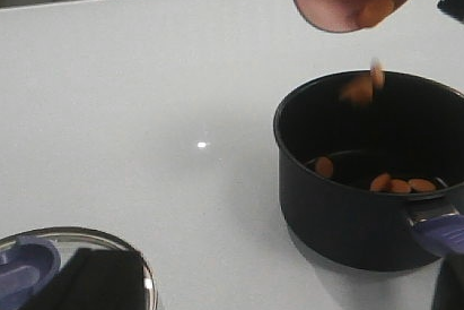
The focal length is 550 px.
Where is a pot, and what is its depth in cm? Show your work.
Location: (421, 129)
Opposite edges: (388, 72), (400, 269)
Span in the image = √((400 - 388)² + (269 - 72)²) = 197 px
Real span ≈ 16.7 cm
Depth = focal length · real span / span in the image = 550 · 16.7 / 197 = 46.6 cm
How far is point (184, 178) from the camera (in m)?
0.505
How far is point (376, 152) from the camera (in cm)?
52.2
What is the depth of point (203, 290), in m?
0.405
